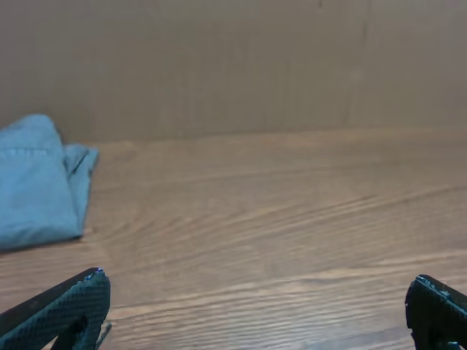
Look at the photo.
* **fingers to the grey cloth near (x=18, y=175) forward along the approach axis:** 275 mm
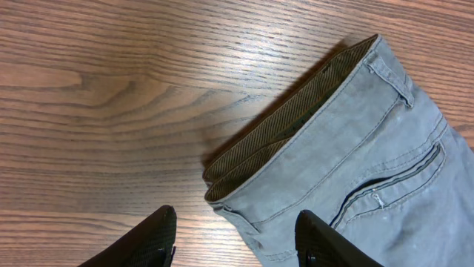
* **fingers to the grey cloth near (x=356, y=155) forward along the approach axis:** 106 mm
